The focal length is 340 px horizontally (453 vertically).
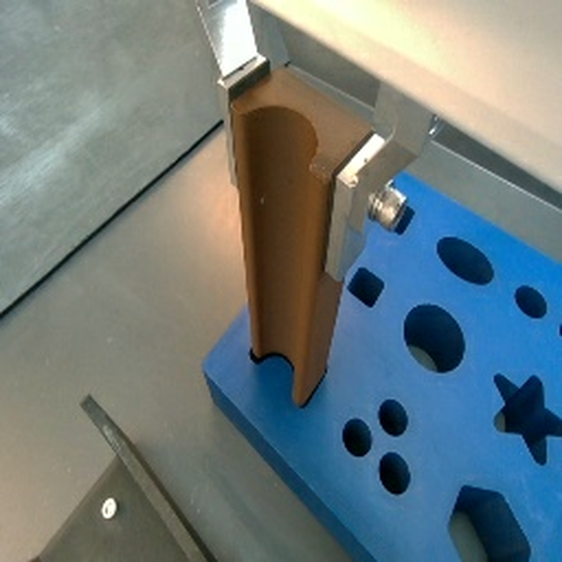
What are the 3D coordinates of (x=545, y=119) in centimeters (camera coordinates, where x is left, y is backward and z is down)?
(-4.8, -6.1, -2.2)

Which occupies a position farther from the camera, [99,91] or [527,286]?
[99,91]

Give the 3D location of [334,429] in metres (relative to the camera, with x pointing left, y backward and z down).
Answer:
(-0.038, -0.215, 0.070)

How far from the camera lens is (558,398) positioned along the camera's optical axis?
219mm

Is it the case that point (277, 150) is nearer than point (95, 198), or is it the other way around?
point (277, 150)

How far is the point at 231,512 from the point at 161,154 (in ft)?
0.990

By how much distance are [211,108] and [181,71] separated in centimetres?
4.8

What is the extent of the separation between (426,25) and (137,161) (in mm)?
375

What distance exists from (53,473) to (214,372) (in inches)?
5.61

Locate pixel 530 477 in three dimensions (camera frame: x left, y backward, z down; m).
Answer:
(-0.149, -0.198, 0.086)

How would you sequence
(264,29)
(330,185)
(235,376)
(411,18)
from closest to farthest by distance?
(411,18), (330,185), (235,376), (264,29)

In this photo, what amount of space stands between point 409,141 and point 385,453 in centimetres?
15.9

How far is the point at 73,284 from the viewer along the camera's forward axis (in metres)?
0.338

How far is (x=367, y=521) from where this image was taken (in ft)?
0.627

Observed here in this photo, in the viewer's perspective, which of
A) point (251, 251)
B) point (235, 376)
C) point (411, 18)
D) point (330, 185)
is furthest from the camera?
point (235, 376)

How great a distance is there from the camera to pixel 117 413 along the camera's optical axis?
27.7 cm

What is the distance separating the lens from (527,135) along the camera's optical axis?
0.063 meters

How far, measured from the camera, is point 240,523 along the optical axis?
0.238 metres

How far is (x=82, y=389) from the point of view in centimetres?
28.7

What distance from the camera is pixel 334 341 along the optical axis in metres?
0.243

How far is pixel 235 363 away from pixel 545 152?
20.1cm

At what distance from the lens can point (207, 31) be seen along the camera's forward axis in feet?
0.381

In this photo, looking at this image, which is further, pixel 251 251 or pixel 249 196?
pixel 251 251
